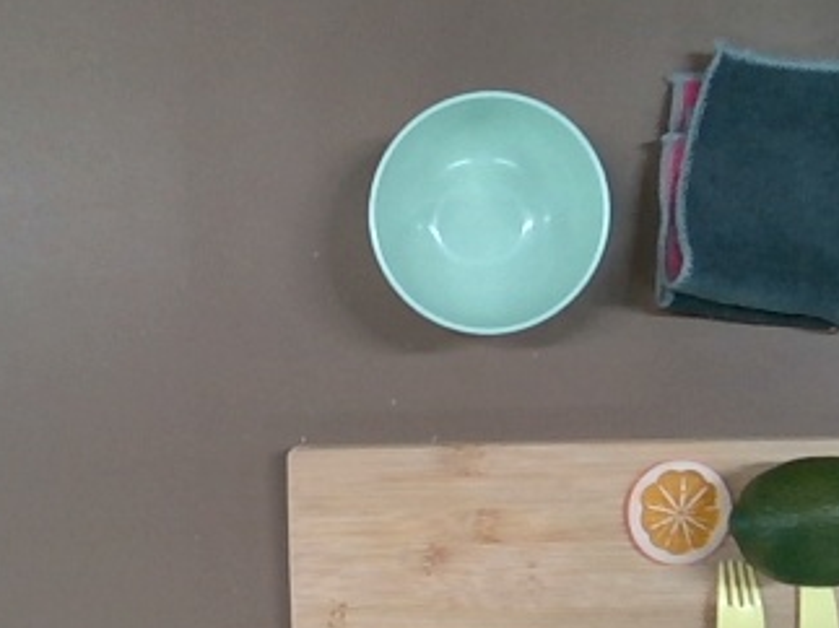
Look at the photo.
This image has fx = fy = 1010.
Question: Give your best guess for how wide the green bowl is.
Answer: About 12.0 centimetres

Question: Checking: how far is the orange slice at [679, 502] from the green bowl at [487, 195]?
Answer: About 19.6 centimetres

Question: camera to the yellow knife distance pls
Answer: About 55.0 centimetres

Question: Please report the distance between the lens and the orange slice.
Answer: About 54.7 centimetres

